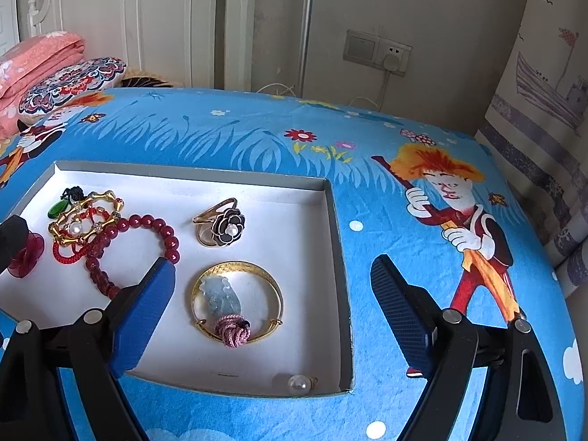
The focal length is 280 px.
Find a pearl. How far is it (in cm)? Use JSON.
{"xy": [300, 383], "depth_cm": 13.0}
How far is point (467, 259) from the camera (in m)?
0.21
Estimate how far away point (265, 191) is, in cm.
24.2
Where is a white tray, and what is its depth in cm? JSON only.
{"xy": [290, 236], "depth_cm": 22.0}
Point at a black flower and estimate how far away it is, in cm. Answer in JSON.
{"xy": [228, 224], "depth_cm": 19.9}
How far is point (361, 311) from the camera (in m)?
0.18
